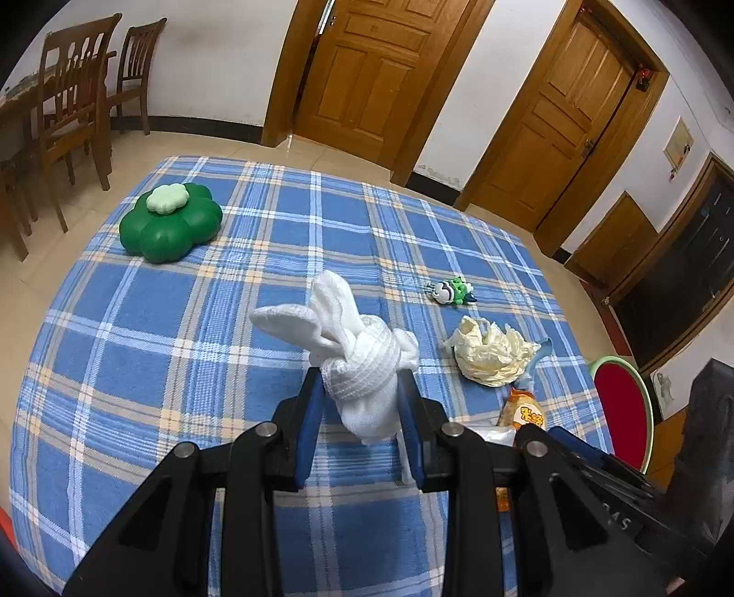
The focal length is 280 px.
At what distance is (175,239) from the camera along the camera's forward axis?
176 millimetres

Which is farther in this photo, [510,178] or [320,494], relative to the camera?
[510,178]

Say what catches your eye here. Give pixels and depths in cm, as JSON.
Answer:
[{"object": "knotted white cloth", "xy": [363, 363], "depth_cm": 10.2}, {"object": "blue plaid tabletop", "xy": [138, 331], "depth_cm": 14.4}]

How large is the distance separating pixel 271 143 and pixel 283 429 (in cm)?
192.7

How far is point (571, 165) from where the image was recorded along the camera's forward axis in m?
1.561

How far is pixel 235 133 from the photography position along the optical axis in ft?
4.856

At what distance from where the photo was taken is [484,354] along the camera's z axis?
0.184 m

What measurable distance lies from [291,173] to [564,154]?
2.221 metres

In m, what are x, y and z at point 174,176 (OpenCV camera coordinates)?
(-0.222, -0.150, 0.252)

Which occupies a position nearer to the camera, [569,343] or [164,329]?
[164,329]

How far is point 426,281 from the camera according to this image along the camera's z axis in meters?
0.266

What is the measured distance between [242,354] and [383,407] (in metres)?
0.100

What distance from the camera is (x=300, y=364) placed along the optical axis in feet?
0.570

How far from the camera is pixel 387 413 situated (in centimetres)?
11.3

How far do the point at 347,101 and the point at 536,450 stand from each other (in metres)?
2.050

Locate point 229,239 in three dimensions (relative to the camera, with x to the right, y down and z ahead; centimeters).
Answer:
(-11.6, -5.6, 22.0)

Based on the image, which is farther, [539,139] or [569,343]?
[539,139]

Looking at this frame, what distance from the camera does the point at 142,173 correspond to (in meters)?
1.079
